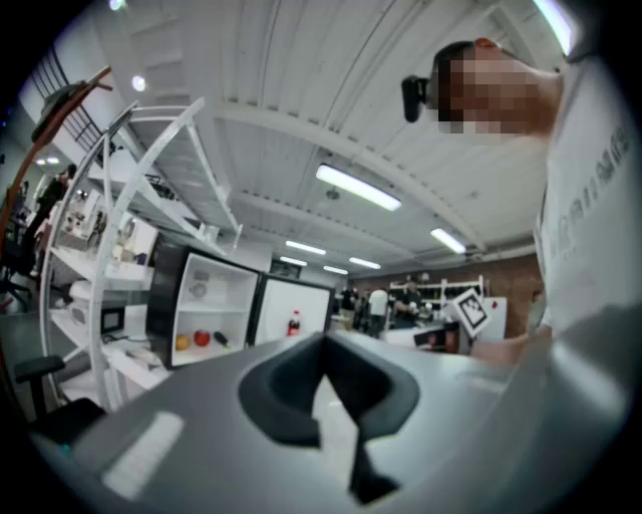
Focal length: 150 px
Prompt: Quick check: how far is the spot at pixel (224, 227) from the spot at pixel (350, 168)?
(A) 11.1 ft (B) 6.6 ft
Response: (B)

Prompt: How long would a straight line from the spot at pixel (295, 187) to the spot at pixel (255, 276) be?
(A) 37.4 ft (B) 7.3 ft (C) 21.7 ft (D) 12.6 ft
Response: (B)

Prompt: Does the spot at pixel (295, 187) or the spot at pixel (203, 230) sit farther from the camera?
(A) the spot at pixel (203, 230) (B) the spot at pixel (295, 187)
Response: (B)

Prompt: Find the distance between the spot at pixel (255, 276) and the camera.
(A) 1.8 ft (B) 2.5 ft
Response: (B)

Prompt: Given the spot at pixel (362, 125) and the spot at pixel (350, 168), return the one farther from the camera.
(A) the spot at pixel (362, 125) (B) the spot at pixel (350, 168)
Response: (B)

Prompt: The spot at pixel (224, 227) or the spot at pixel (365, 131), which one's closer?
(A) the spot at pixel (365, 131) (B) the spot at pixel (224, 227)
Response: (A)

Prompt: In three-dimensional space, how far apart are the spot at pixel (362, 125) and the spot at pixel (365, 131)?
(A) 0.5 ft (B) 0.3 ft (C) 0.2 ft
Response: (C)

